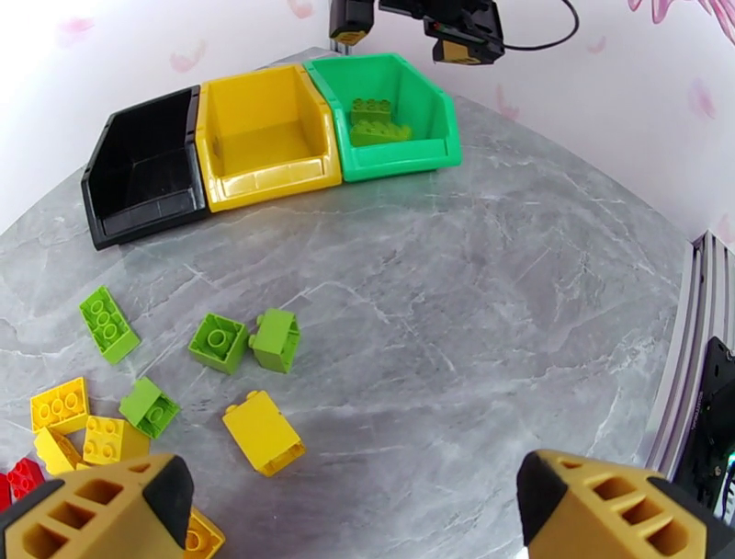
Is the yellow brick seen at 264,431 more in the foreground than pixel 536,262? yes
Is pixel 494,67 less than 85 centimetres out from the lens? yes
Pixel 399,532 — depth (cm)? 19.6 centimetres, roughly.
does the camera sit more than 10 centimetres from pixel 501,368 yes
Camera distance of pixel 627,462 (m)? Depth: 0.207 metres.
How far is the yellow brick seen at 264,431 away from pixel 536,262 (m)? Roughly 0.262 metres in a straight line.
